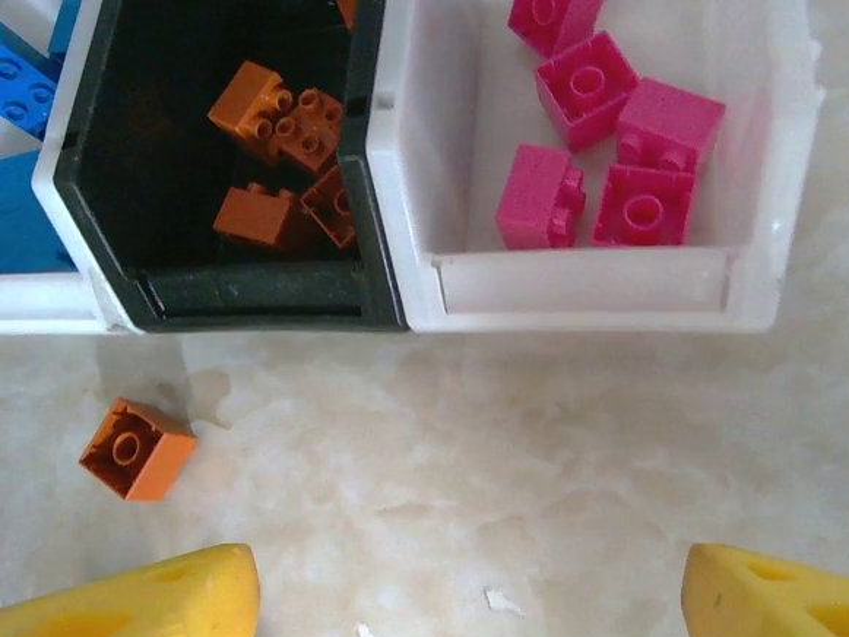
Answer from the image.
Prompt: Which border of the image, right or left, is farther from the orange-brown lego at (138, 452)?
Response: right

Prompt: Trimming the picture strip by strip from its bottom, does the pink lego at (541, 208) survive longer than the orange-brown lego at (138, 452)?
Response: yes

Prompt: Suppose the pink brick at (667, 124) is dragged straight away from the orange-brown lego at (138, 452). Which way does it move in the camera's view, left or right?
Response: right

